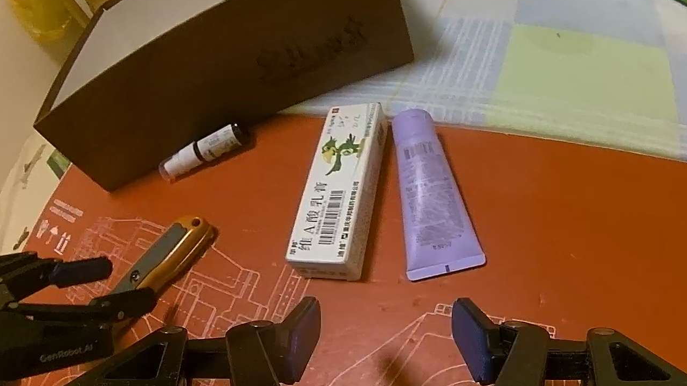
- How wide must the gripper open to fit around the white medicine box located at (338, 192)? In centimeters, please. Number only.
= 5
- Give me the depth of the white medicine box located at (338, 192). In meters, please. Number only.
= 0.25
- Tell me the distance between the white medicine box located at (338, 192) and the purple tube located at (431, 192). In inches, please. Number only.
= 2
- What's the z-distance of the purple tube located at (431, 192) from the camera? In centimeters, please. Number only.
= 24
